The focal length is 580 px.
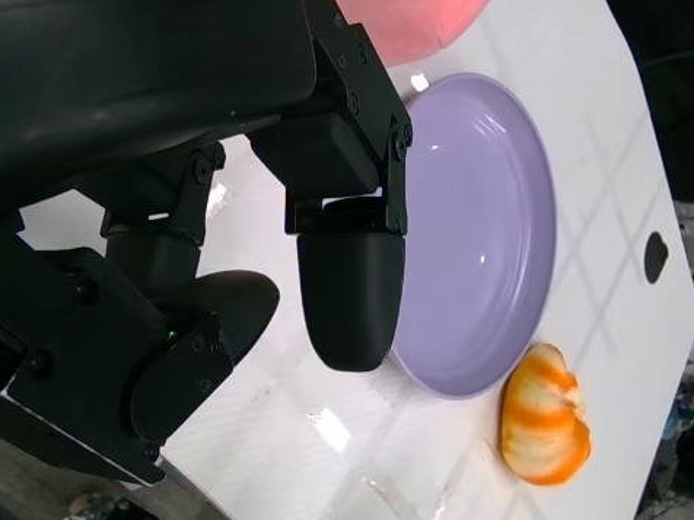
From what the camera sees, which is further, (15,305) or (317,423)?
(317,423)

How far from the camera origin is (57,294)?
0.255ft

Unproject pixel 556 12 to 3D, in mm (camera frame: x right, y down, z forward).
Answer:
(167, -199, 463)

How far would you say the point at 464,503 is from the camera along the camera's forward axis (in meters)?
0.426

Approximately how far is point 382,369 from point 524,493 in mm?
226

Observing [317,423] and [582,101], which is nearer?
[317,423]

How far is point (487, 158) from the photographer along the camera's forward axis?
1.316ft

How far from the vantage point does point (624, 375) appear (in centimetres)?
62.3

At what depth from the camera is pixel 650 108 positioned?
0.900 metres

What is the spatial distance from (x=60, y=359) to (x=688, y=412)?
9.018 feet

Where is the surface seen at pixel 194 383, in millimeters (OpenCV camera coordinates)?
(-27, 22, 100)

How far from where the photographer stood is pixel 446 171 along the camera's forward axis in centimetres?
37.2

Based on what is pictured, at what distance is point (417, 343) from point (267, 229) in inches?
5.34

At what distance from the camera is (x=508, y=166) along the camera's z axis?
416 millimetres

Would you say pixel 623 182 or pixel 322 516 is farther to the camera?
pixel 623 182

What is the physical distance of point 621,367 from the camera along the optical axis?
2.027 feet

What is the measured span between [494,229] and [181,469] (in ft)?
0.876

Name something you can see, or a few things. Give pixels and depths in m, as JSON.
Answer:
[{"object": "plate", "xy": [480, 245], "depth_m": 0.408}]
